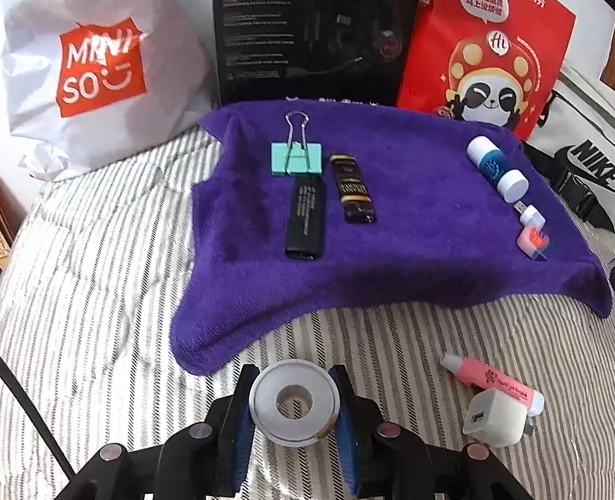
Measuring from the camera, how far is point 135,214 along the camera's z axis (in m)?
0.221

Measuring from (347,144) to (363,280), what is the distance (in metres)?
0.179

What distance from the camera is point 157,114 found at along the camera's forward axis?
248 millimetres

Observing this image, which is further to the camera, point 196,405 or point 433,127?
point 433,127

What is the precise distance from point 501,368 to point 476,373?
3.3 cm

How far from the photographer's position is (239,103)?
10.49 inches

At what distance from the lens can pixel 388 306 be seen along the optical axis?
182mm

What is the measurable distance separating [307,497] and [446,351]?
11.9cm

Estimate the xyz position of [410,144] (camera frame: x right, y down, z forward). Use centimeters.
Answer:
(11.1, -11.9, 30.0)

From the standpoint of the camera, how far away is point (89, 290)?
6.84 inches

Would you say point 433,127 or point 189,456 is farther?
point 433,127

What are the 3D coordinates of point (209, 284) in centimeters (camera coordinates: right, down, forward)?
(-4.9, 1.7, 14.5)

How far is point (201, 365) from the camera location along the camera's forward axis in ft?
0.479

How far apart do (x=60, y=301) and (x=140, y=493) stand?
0.182 m

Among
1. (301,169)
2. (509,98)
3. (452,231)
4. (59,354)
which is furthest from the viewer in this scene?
(509,98)

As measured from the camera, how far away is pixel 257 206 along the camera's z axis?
21.3 cm

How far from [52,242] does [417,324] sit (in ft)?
1.009

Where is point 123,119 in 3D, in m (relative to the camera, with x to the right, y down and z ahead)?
(-0.167, -0.130, 0.223)

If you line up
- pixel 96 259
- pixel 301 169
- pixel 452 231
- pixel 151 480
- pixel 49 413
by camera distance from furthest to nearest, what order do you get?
pixel 301 169 → pixel 452 231 → pixel 96 259 → pixel 49 413 → pixel 151 480

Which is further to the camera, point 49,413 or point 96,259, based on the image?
point 96,259

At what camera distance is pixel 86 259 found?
0.622 feet

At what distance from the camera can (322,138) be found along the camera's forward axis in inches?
11.28

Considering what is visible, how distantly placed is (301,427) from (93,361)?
0.477 ft
